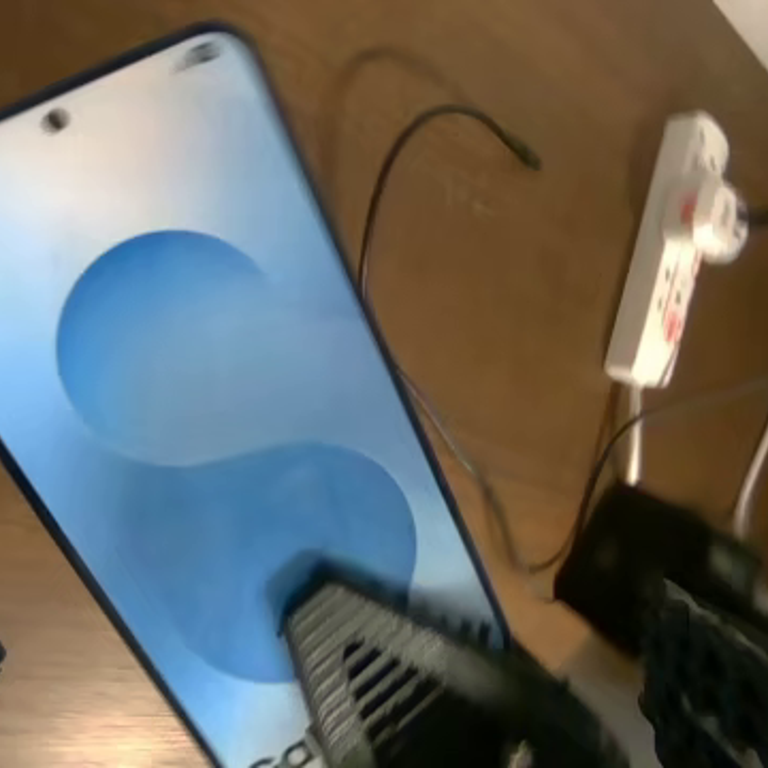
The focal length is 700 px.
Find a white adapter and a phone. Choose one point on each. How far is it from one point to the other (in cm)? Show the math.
White adapter: pixel (694, 231), depth ≈ 49.0 cm
Phone: pixel (97, 244), depth ≈ 12.1 cm
Gap in the image plane ≈ 31.5 cm
Depth gap = 49.0 − 12.1 = 36.9 cm
Total distance = √(gap in the image plane² + depth gap²) = √(31.5² + 36.9²) = 48.5 cm
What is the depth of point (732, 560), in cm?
17.6
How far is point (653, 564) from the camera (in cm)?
18.3
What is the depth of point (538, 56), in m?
0.444
